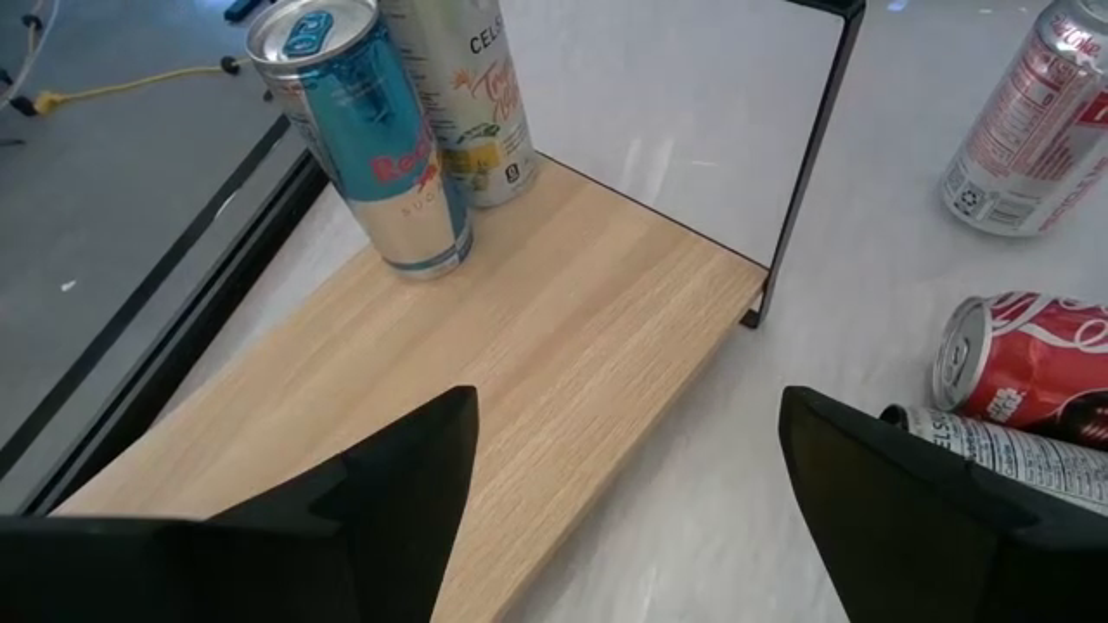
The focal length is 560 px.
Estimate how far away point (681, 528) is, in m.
0.265
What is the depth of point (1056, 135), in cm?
26.5
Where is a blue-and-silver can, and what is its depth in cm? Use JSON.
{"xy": [321, 49], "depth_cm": 20.0}
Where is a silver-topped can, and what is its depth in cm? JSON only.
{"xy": [1029, 165], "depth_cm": 28.1}
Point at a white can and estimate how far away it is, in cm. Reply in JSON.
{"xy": [447, 32], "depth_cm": 23.5}
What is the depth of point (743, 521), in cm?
26.2
